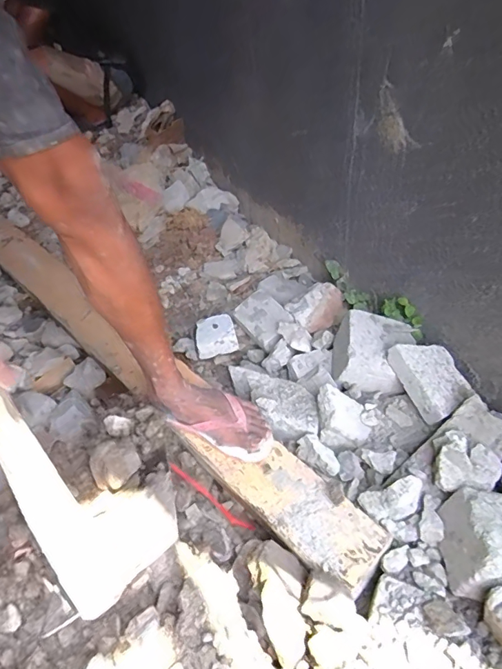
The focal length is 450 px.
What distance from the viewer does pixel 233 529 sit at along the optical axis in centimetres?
76.9

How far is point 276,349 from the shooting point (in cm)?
98.4

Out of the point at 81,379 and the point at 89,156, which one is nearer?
the point at 89,156

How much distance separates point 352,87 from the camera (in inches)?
32.96

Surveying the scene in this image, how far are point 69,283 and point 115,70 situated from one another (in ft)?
3.718

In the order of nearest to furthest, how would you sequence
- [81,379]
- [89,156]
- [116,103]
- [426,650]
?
1. [89,156]
2. [426,650]
3. [81,379]
4. [116,103]

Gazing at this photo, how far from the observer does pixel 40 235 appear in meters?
1.472

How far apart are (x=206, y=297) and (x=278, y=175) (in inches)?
15.11

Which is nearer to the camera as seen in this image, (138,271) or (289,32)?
(138,271)

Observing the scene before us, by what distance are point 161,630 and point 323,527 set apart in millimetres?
268

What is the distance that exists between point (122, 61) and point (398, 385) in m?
1.687

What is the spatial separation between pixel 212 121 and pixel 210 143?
4.79 inches

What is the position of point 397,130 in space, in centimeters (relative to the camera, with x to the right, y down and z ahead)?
(25.2, -35.2, 77.6)

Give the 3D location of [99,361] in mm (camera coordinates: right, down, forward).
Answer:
(-347, 61, 1034)

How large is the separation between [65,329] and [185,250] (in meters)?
0.412

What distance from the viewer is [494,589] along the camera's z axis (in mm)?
576

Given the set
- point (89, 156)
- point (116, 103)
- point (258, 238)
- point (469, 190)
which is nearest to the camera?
point (89, 156)

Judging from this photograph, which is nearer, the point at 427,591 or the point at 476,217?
the point at 427,591

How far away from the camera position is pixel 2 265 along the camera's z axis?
129.8 cm

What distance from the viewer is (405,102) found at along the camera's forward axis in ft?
2.424

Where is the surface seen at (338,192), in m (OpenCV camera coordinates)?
(0.196, -0.315, 1.002)

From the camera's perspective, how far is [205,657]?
57.1 cm

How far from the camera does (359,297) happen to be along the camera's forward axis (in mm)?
1055
